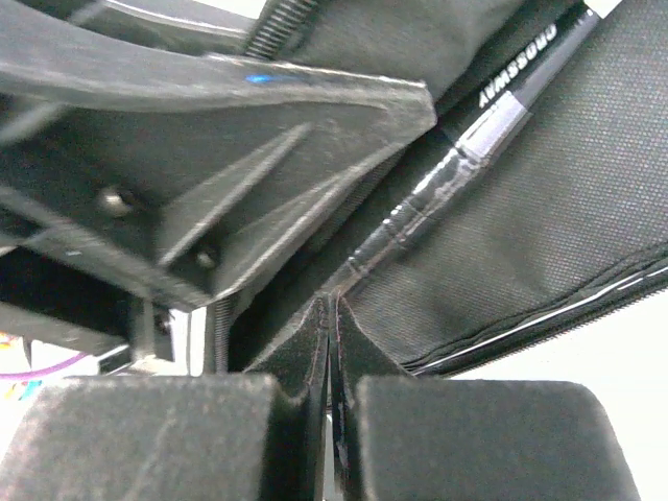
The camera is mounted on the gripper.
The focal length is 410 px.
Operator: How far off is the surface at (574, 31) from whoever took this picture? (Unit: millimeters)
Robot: Approximately 139 mm.
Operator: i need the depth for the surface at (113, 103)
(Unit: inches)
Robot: Approximately 2.5 in.
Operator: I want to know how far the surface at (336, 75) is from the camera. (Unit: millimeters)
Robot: Approximately 91 mm.
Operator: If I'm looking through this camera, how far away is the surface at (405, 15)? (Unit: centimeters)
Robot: Approximately 8.8 cm.
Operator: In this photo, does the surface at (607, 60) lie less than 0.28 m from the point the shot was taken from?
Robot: Yes.
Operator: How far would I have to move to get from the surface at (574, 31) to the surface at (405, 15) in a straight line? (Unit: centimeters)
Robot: Approximately 8.8 cm.
